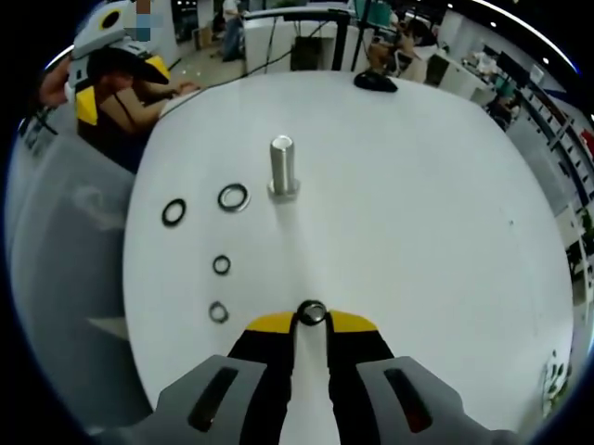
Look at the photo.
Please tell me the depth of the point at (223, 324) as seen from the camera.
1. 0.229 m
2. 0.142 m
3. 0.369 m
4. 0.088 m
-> 2
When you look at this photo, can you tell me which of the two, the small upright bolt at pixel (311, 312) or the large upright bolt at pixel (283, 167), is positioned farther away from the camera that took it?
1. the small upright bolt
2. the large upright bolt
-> 2
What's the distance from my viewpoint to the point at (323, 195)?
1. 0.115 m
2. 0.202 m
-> 2
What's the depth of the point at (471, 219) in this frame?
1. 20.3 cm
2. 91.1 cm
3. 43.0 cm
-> 1
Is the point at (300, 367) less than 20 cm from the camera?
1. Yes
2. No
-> 1
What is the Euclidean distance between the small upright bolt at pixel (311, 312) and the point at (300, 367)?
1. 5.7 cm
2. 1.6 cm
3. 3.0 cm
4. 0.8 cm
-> 1
